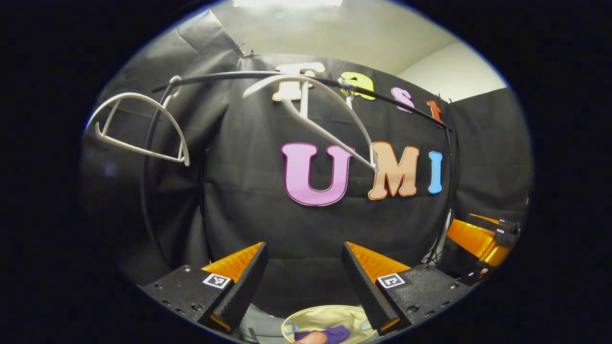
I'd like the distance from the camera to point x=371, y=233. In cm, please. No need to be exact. 62 centimetres
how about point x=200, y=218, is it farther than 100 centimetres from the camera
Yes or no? no
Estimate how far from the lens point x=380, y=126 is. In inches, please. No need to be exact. 25 inches
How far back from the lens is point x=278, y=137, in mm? 599 millimetres
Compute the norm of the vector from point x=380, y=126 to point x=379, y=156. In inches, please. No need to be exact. 7 inches
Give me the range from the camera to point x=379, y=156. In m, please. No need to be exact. 0.61 metres
